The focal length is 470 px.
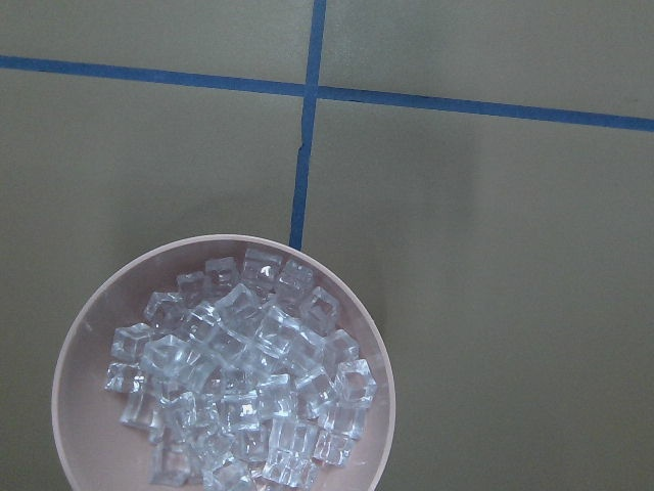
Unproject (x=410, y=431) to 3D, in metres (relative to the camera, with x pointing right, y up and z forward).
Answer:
(0.065, -0.149, 0.377)

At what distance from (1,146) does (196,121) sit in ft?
0.52

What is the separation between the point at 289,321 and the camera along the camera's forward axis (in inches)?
12.59

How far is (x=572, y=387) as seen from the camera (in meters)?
0.38

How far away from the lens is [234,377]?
31.7 cm

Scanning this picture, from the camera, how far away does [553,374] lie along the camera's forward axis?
380 mm

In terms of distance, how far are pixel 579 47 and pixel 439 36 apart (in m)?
0.12

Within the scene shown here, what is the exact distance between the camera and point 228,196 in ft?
1.24

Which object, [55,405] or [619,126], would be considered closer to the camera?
[55,405]

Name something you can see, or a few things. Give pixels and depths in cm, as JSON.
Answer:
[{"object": "pink bowl", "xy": [77, 431], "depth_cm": 29.1}]

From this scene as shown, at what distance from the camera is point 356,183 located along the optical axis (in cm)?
38.0

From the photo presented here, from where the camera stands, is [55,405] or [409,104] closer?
[55,405]

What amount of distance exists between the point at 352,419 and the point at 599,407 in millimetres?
212

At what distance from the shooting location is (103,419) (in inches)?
12.43

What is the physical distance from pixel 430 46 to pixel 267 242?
223 millimetres

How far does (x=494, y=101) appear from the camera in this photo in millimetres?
383

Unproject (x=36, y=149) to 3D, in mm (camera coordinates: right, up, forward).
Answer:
(-234, 75, 378)

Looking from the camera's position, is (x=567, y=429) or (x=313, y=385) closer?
(x=313, y=385)
